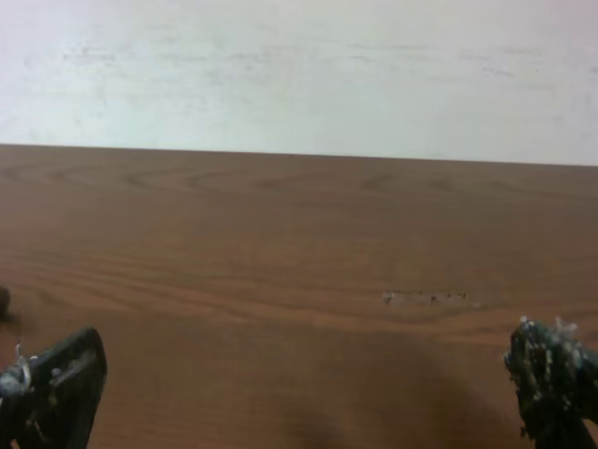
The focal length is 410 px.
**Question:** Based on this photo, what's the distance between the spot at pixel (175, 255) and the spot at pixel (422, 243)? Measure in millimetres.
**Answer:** Around 250 millimetres, point to point.

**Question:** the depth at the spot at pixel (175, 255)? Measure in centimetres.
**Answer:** Roughly 40.4 centimetres.

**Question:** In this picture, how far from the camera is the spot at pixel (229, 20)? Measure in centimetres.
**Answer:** Maybe 52.2 centimetres.

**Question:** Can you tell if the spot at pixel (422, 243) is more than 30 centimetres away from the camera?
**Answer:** Yes

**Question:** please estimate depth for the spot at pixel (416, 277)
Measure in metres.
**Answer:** Approximately 0.368 metres.

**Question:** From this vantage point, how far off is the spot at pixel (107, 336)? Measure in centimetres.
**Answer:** Approximately 31.8 centimetres.

